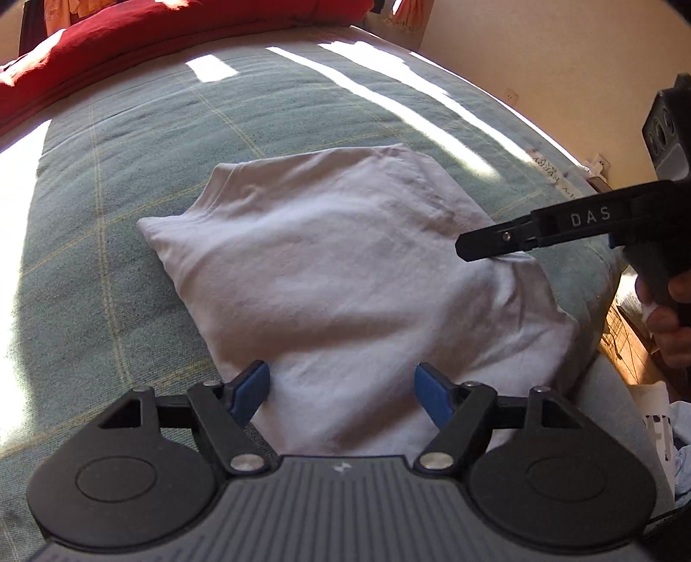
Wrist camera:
Q1. What's the distance to pixel (x=534, y=350) from the camera position?
A1. The depth of pixel (x=534, y=350) is 199 millimeters.

Q2. How far does the camera sit from pixel (x=522, y=122)?
A2. Pixel (x=522, y=122) is at a depth of 515 millimeters.

Q3. If I'm looking through this camera, how far away is pixel (x=154, y=442)?
A3. The camera's distance to pixel (x=154, y=442) comes out to 61 millimeters.

Q4. Please determine how far apart pixel (x=522, y=122) and pixel (x=154, y=442) are.
A4. The straight-line distance between pixel (x=522, y=122) and pixel (x=154, y=442) is 722 millimeters.

Q5. For this image, determine the depth of pixel (x=572, y=303).
A5. Pixel (x=572, y=303) is at a depth of 257 millimeters.

Q6. Please tell me the depth of pixel (x=81, y=173) as seen from the camera.
A6. The depth of pixel (x=81, y=173) is 250 millimeters.

Q7. Find the distance between pixel (x=427, y=37) and the camera.
A7. The distance between the lens and pixel (x=427, y=37) is 1426 millimeters.

